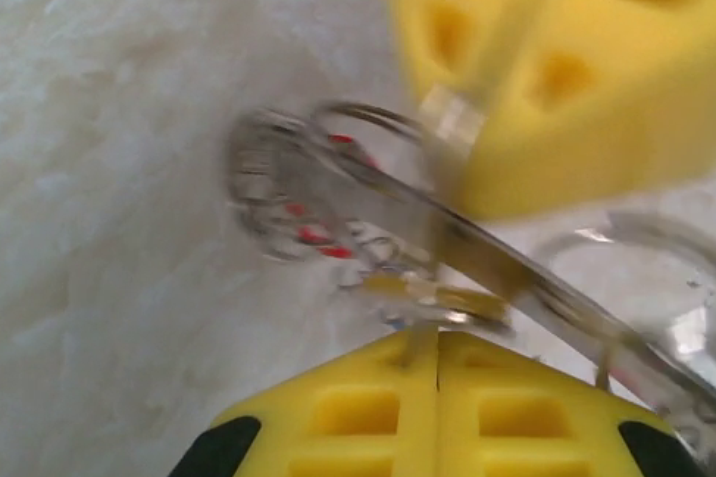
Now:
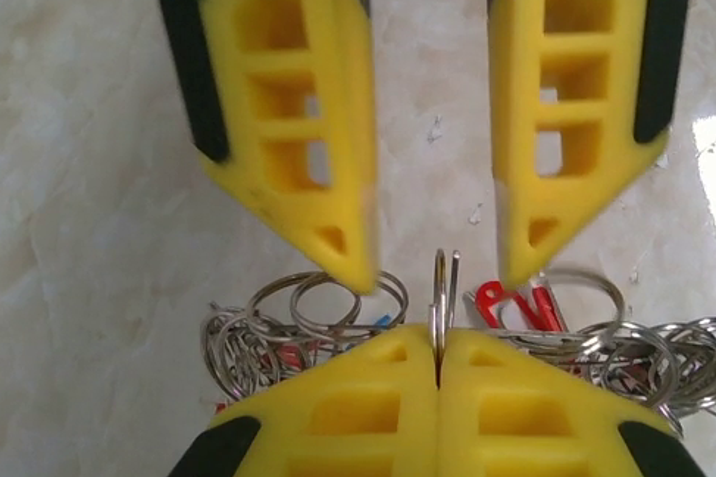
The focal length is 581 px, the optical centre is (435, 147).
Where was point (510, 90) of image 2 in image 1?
moved
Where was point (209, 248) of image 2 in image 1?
[262, 344]
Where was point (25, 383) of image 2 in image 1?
[5, 450]
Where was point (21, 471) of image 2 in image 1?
out of view
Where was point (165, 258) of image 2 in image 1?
[210, 342]
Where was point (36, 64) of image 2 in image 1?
[135, 92]
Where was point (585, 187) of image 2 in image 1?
moved
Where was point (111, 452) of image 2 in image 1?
out of view
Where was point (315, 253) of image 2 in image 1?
moved
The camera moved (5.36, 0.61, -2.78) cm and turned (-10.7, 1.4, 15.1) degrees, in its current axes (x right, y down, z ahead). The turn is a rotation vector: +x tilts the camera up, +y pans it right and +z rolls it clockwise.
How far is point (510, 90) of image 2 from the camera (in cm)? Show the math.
In image 1: it moved, so can't triangulate
Depth ~ 9.0 cm
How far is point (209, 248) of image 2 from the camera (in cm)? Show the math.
In image 1: (262, 344)
Lens distortion: small
With the camera's turn undone = (262, 344) rotated by (10.7, -1.4, -15.1) degrees = (297, 269)
Shift in x = 297 - 209 = 88 px
Pixels from centre = 297 - 435 = -138 px
Depth = (focal length * move right - pixels from centre * move ahead) / shift = (581 * 5.36 - (-138) * (-2.78)) / 88 = (3114.16 - 383.64) / 88 = 2730.52 / 88 = 31.0 cm
